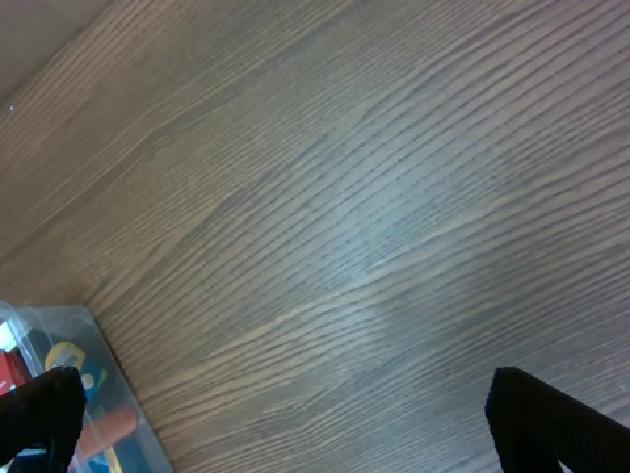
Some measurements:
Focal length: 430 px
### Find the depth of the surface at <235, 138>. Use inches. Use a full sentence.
In this image, the depth of the surface at <235, 138> is roughly 15.6 inches.

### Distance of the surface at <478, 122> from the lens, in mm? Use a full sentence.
The camera sees the surface at <478, 122> at a depth of 346 millimetres.

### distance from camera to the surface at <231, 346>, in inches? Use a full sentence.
Seen from the camera, the surface at <231, 346> lies at a depth of 15.4 inches.

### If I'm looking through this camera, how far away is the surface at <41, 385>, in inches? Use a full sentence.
The range from the camera to the surface at <41, 385> is 3.1 inches.

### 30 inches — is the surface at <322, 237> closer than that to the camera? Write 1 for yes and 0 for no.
1

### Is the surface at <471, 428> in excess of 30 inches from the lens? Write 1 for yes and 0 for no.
0

